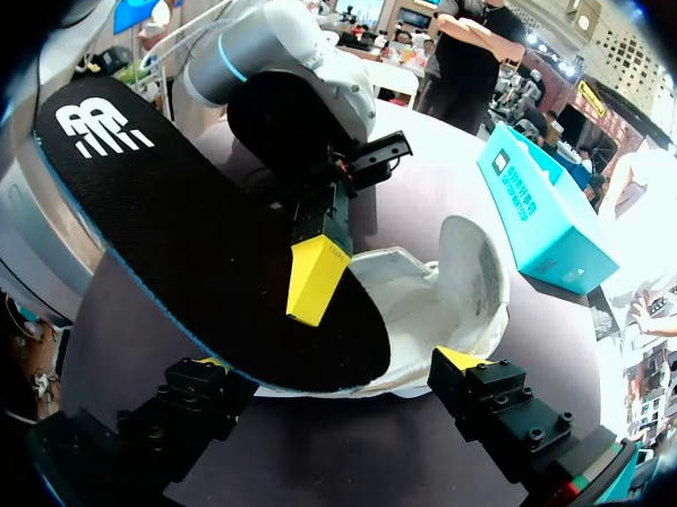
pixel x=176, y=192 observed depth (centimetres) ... 7
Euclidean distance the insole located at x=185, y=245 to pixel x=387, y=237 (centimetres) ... 27
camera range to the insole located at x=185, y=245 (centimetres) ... 7
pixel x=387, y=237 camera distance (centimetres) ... 31
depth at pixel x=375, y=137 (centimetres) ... 48
